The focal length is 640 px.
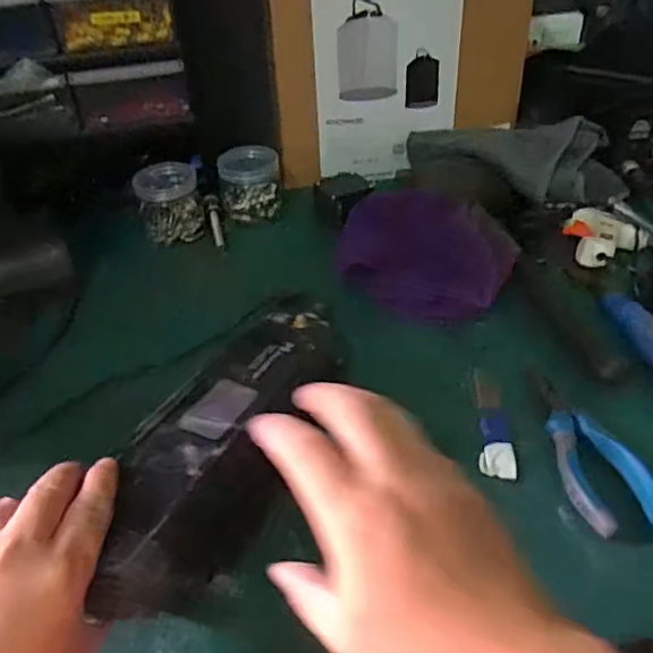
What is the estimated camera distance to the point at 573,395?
467 mm

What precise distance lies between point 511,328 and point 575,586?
0.207m

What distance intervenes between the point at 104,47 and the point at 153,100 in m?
0.070

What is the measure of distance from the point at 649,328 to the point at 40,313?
516mm

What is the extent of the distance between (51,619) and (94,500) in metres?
0.056

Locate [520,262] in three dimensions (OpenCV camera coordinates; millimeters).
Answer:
(178, -59, 589)

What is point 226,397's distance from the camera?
15.76 inches

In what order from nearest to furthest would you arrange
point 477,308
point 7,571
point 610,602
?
point 7,571 < point 610,602 < point 477,308

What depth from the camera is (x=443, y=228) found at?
0.569m

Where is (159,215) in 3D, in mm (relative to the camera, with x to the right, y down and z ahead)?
(-170, -112, 651)

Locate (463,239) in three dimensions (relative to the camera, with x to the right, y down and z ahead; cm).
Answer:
(12.0, -7.6, 56.2)

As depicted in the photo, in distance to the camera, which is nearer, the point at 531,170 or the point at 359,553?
the point at 359,553

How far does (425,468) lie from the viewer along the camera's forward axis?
265 millimetres

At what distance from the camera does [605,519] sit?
386 mm

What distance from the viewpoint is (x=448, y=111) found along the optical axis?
2.283 feet

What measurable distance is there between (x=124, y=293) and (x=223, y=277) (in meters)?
0.096

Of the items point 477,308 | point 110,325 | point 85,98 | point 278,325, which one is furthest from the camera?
point 85,98

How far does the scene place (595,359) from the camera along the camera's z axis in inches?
19.15

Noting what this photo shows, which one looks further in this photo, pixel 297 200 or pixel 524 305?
pixel 297 200

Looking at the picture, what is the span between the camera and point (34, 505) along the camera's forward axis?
0.290 meters

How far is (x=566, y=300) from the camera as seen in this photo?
53.8cm

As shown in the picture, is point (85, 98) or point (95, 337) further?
point (85, 98)

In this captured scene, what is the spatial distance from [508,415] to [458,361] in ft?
0.192
